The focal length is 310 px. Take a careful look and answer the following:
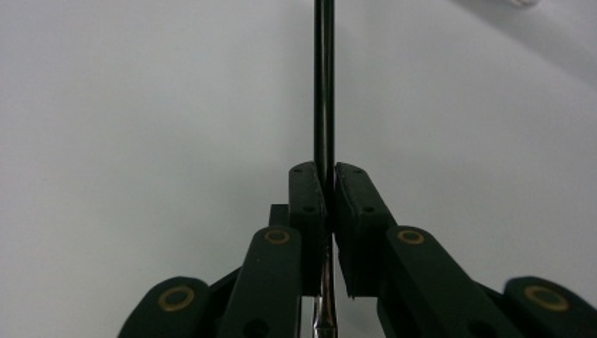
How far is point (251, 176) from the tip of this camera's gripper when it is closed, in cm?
3.7

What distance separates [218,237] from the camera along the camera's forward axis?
13.3 centimetres

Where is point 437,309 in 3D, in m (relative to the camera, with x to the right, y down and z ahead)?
(0.023, 0.023, 0.049)

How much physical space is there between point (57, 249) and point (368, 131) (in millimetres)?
148

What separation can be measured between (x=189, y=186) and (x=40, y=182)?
7.0 cm

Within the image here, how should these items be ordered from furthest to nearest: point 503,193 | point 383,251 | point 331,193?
point 503,193
point 331,193
point 383,251

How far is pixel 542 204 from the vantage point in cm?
12.8

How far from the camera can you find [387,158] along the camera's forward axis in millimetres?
133

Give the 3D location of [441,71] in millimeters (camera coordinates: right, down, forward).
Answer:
(64, -43, 135)

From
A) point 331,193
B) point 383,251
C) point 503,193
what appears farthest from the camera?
point 503,193

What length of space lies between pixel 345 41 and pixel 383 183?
0.066 m

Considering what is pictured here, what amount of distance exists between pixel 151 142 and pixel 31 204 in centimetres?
6.2

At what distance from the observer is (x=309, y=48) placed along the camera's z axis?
13.9 cm

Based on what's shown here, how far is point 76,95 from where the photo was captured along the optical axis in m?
0.142

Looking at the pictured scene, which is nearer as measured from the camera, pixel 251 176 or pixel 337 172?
pixel 337 172

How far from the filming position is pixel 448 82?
5.30 inches

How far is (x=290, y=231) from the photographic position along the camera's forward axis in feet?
0.237

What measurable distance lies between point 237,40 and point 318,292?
0.378 feet

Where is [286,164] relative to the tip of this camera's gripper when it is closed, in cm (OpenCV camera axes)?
(-1.4, -0.9, 2.3)

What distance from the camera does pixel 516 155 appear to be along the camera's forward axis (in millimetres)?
131

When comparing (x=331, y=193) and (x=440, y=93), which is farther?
(x=440, y=93)

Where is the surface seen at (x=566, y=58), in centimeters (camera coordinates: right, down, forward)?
(11.8, -4.8, 13.3)

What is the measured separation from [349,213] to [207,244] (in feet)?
0.260

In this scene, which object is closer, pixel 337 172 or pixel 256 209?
pixel 337 172

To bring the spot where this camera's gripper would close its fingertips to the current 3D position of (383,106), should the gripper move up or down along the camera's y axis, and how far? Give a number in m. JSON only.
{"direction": "up", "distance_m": 0.034}

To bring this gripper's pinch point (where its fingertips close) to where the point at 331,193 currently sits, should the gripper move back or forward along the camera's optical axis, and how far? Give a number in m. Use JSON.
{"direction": "back", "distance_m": 0.020}

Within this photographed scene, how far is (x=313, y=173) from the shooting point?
9.0 centimetres
